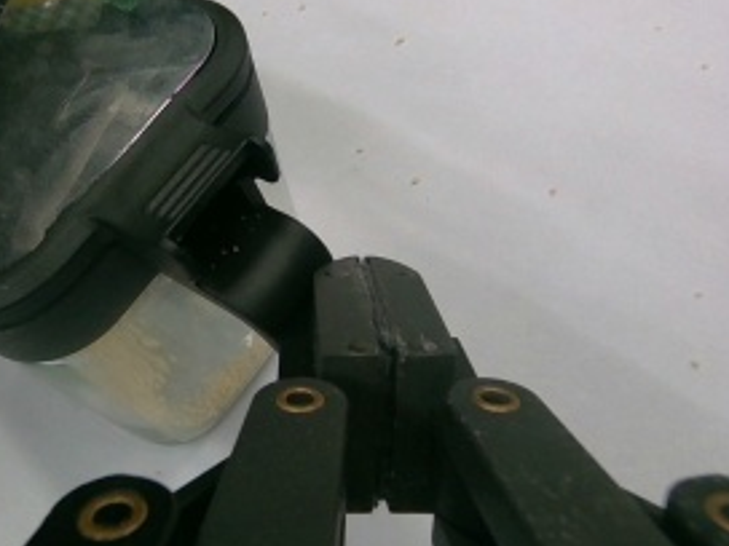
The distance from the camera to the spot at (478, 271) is 17.3 centimeters.
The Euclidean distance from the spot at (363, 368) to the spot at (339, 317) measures 1.0 centimeters.
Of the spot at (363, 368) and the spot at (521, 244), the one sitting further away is the spot at (521, 244).
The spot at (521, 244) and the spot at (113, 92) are 12.2 centimeters apart.
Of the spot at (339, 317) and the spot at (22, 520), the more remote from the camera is the spot at (22, 520).
